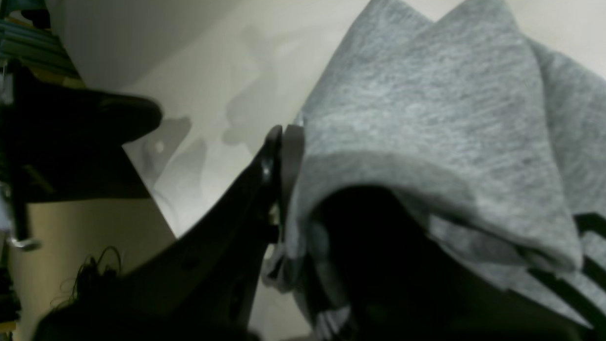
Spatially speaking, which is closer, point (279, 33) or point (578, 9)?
point (578, 9)

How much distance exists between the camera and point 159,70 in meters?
0.30

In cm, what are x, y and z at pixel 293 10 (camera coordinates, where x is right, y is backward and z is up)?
(-0.8, -21.1, 12.5)

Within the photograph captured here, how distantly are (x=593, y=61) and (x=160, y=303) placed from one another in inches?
7.44

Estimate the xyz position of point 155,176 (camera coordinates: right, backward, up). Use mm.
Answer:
(-161, -295, -6)

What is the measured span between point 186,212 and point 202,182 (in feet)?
0.12

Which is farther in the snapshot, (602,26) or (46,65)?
(46,65)

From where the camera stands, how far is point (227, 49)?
0.25 m

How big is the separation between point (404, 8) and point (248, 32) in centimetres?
13.5

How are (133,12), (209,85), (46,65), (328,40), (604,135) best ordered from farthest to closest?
(46,65)
(133,12)
(209,85)
(328,40)
(604,135)

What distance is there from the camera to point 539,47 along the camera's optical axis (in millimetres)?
124

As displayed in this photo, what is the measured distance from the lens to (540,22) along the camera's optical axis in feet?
0.43

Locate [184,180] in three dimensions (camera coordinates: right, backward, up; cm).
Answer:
(-11.8, -26.9, -1.0)

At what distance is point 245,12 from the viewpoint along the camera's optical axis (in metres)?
0.24

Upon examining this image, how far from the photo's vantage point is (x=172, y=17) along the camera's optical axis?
294 mm

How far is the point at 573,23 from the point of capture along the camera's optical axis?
12.5cm

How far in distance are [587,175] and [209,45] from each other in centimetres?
28.6

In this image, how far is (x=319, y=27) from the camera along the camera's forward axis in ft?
0.65

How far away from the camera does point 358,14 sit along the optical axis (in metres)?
0.18

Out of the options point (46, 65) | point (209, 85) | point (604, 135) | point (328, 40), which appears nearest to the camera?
point (604, 135)

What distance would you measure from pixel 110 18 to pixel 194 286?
0.46 meters

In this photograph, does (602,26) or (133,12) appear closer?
(602,26)

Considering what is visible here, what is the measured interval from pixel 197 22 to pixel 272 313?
281 mm
